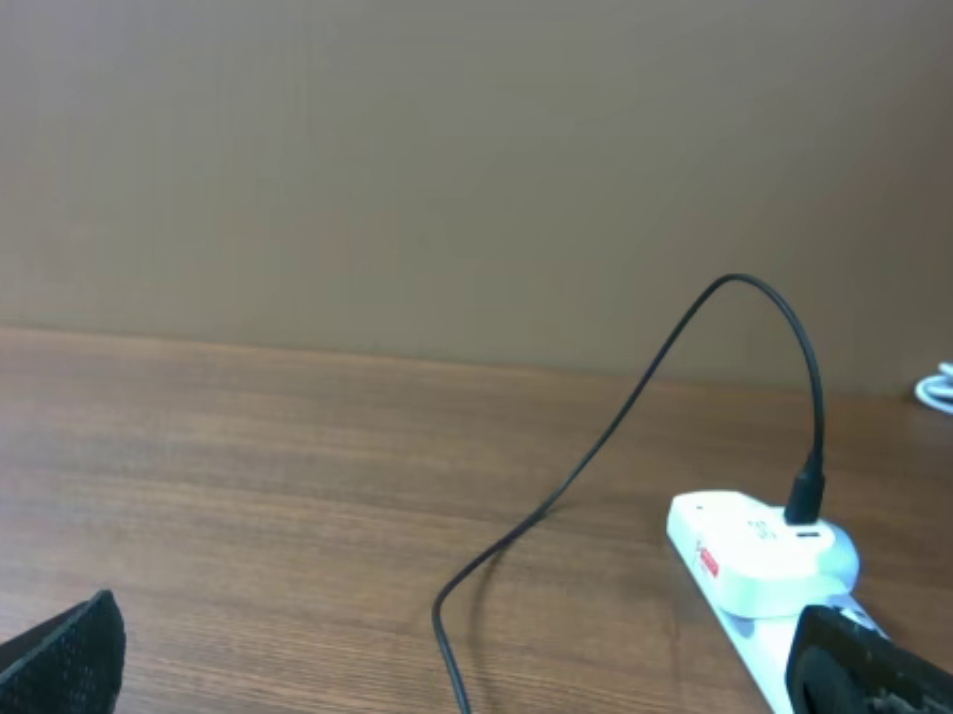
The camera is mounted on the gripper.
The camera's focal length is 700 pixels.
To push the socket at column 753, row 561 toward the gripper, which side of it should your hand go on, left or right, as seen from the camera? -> right
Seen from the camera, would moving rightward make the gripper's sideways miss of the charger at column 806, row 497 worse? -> no
